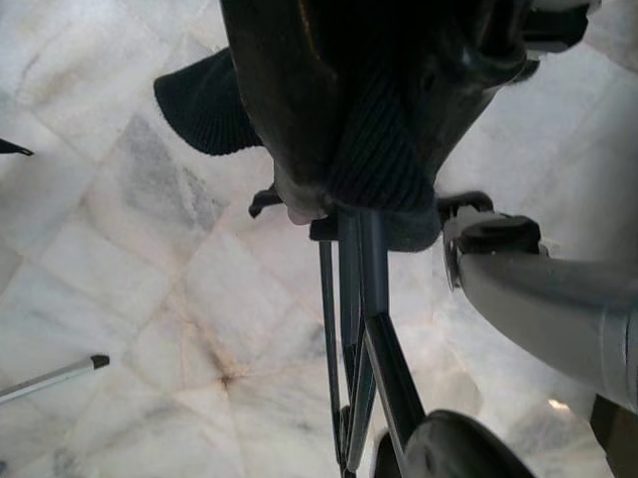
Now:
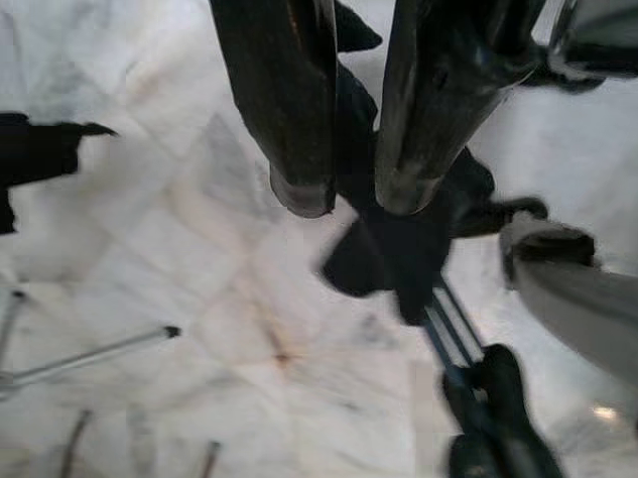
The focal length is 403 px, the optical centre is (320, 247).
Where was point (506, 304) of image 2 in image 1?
[457, 303]
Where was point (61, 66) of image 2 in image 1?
out of view
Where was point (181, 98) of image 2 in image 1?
[95, 97]
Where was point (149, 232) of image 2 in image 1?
[66, 249]
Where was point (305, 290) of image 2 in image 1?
[247, 304]
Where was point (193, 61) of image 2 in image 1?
[105, 55]
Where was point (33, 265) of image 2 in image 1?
out of view
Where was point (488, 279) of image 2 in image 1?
[438, 280]
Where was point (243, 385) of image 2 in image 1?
[184, 414]
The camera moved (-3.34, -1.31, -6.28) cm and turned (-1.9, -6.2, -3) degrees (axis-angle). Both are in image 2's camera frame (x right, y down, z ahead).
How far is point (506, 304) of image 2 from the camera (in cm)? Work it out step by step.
In image 1: (457, 303)
Lens distortion: small
With the camera's turn undone = (457, 303) rotated by (1.9, 6.2, 3) degrees = (504, 300)
Parallax in y = 300 - 304 = -4 px, too small to triangulate
Depth by eye ~ 83.0 cm
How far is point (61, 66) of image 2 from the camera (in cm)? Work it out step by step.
In image 1: out of view, so can't triangulate
Depth by eye ~ 87.2 cm
